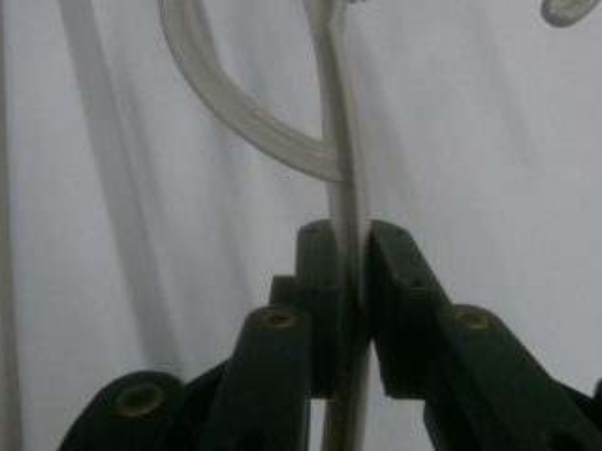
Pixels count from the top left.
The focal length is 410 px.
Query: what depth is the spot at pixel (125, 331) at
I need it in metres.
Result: 0.149 m
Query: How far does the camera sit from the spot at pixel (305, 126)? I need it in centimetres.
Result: 18.7 cm
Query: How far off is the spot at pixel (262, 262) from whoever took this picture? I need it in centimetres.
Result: 16.8 cm
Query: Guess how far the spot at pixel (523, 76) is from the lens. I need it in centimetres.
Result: 23.4 cm
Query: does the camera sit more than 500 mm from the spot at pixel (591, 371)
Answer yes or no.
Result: no
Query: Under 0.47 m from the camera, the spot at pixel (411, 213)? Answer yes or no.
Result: yes
